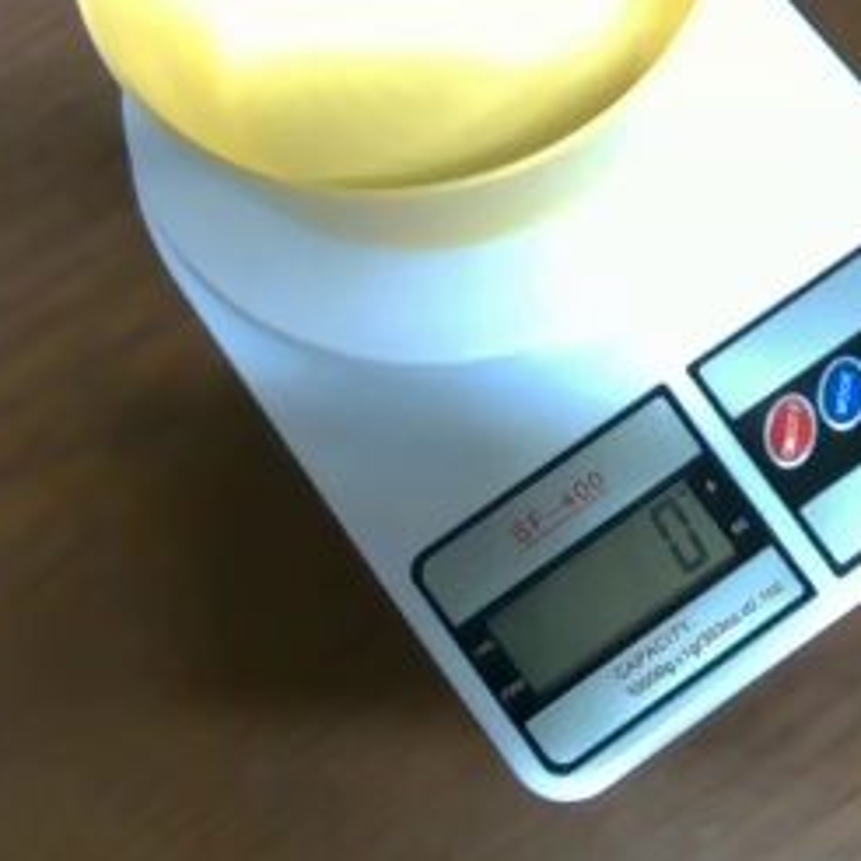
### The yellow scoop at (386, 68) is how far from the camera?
23.8 centimetres

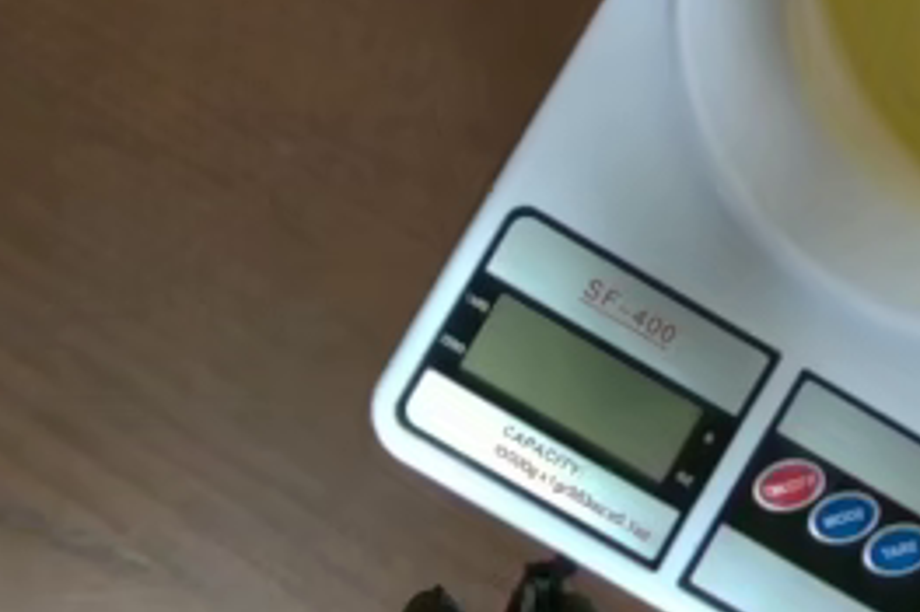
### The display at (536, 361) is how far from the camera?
24.9 centimetres

